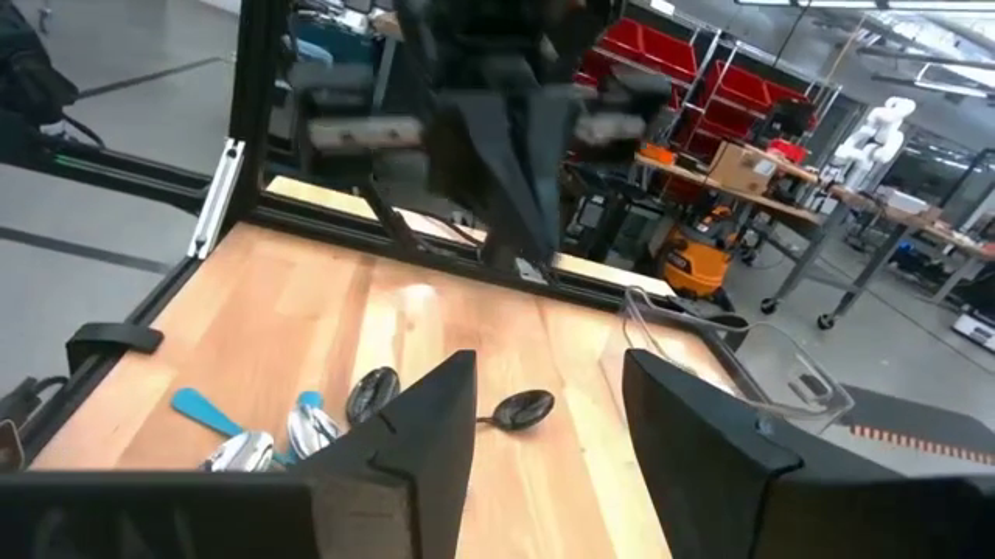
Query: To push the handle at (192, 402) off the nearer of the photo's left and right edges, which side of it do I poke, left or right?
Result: right
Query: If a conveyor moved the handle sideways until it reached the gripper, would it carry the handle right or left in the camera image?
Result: right
